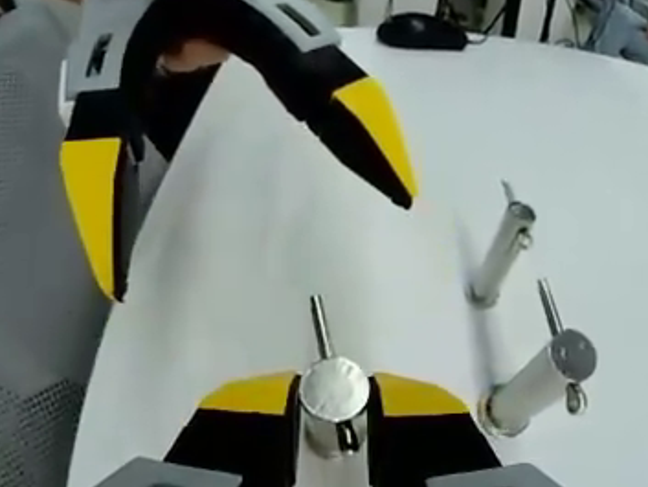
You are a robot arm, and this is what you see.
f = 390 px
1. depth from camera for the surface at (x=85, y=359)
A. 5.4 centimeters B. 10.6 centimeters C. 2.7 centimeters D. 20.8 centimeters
D
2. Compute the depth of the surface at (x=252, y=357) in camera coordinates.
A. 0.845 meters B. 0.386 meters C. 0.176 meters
C
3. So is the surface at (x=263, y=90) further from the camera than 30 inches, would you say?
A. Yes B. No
B
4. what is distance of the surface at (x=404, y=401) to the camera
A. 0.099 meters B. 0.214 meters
A
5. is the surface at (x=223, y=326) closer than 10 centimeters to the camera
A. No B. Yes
A
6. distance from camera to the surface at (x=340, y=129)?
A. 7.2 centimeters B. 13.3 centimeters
B
